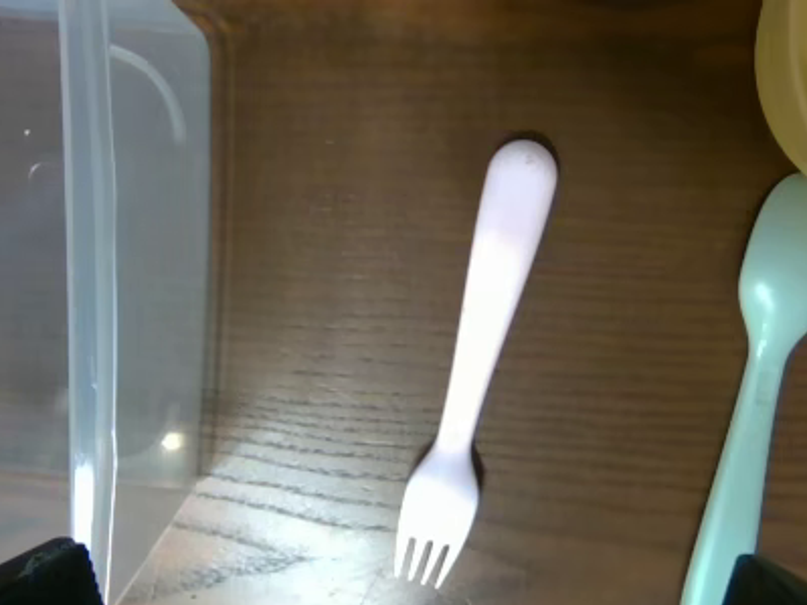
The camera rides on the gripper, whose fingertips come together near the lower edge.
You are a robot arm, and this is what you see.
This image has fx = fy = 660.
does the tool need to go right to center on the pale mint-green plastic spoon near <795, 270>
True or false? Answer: true
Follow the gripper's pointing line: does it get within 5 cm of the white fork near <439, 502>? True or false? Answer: false
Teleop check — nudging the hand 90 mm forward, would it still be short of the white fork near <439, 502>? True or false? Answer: true
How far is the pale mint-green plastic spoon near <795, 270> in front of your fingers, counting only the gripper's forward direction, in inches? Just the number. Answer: 4.9
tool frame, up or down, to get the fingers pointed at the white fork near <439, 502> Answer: down
